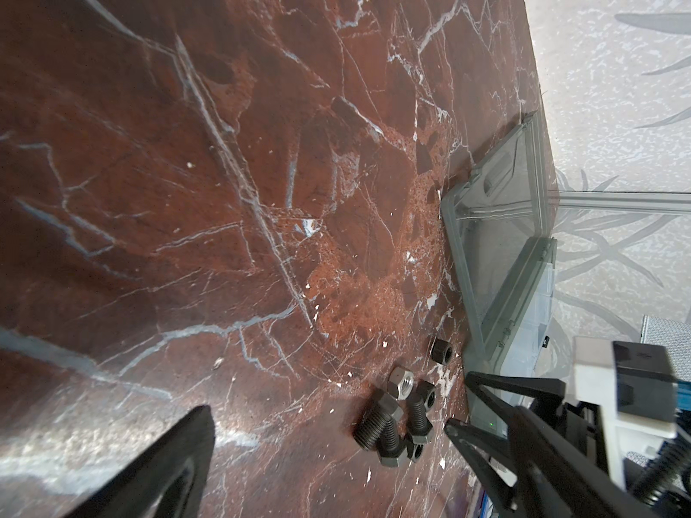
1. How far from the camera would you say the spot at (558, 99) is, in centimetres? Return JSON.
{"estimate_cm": 49.8}
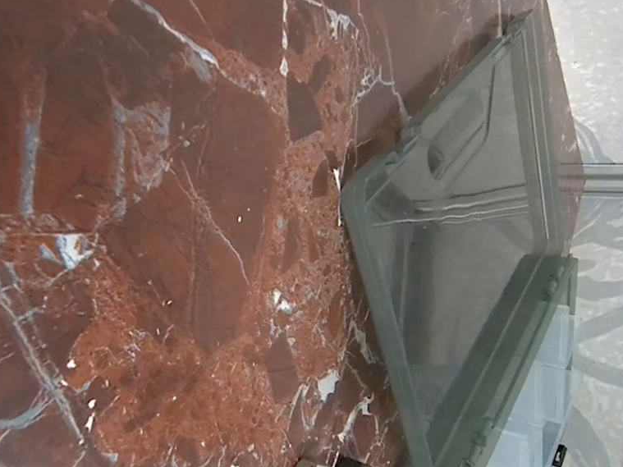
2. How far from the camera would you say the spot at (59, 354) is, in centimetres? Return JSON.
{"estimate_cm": 15.2}
